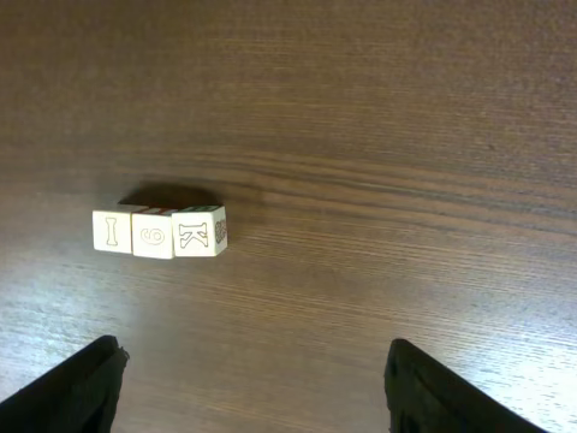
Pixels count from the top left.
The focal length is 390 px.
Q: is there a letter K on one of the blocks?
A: Yes, one block has a K on it.
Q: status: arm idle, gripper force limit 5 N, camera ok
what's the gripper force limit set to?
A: 5 N
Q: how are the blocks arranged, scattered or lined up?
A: Lined up in a row, touching
Q: Quick one: depth of the surface at column 308, row 69 (cm)? Reply in plain English.
A: 26.0 centimeters, roughly.
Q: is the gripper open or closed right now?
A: The gripper is open.
